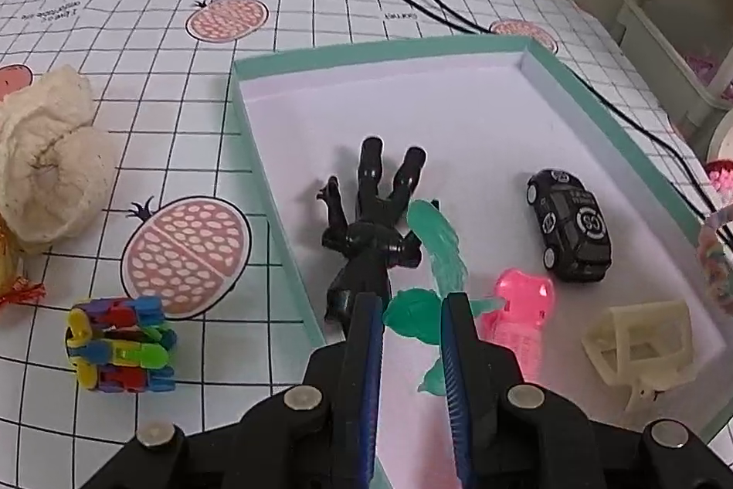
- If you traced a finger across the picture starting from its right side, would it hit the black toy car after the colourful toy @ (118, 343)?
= no
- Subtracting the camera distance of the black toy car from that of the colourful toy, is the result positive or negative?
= negative
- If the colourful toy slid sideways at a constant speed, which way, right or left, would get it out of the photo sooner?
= left
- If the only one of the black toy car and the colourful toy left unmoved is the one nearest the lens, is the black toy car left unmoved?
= no
